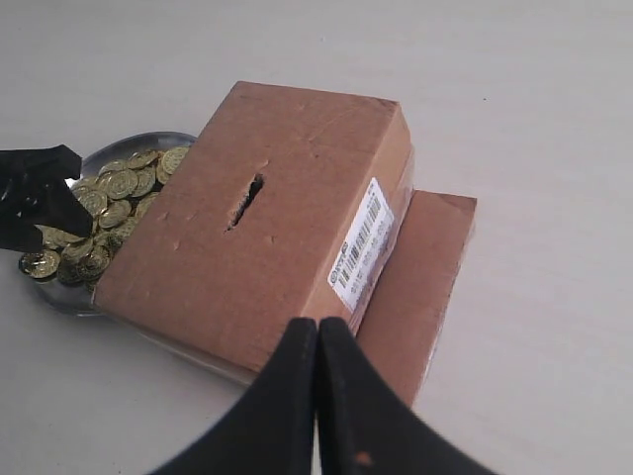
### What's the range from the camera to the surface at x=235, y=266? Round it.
28 cm

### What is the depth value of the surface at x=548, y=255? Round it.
35 cm

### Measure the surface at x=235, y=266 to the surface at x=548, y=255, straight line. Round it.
22 cm

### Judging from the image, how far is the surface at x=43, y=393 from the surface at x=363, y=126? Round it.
33 cm

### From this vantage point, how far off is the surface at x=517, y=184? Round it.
39 cm

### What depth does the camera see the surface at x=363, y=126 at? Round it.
32 cm

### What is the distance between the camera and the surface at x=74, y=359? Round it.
40 cm

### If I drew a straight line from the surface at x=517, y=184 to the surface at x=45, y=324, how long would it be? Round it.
41 cm

